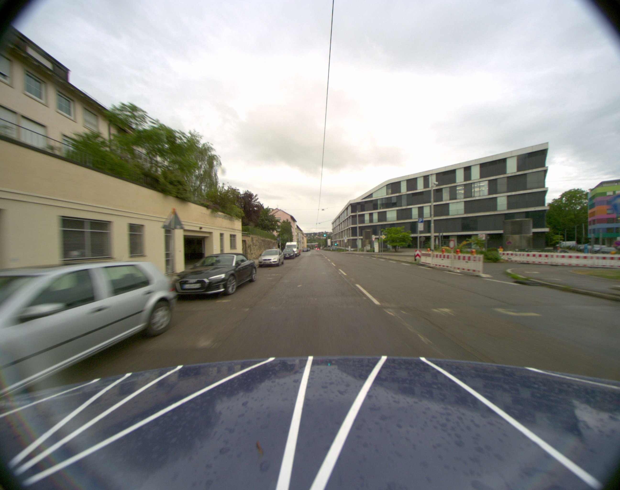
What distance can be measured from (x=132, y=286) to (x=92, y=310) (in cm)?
76

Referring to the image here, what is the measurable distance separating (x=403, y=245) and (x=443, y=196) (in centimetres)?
1504

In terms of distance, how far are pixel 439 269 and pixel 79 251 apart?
708 inches

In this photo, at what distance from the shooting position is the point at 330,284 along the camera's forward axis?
11.5 metres

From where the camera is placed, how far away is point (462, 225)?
1792 inches

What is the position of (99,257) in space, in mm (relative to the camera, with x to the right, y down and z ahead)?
(-7534, 344, 7765)

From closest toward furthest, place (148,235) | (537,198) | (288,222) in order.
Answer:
(148,235)
(537,198)
(288,222)

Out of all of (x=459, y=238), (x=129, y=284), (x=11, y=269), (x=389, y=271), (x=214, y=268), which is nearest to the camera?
(x=129, y=284)

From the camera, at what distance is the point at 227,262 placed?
32.8ft

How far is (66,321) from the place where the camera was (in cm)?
286

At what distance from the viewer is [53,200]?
638cm

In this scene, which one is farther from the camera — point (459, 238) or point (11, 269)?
point (459, 238)

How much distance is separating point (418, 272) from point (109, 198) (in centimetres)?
1812

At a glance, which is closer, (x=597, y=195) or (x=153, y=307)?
(x=153, y=307)

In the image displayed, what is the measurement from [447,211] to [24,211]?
5850cm

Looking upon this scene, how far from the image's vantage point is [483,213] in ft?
147

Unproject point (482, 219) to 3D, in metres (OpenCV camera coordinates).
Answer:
(33.79, -5.43, 43.08)

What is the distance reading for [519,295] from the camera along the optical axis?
826 cm

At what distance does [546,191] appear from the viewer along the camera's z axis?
38.3 m

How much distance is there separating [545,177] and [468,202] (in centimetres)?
1227

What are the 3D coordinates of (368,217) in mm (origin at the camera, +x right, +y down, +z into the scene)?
(16751, -8822, 63452)

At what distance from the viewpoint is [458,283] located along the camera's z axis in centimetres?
1142

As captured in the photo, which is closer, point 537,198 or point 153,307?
point 153,307
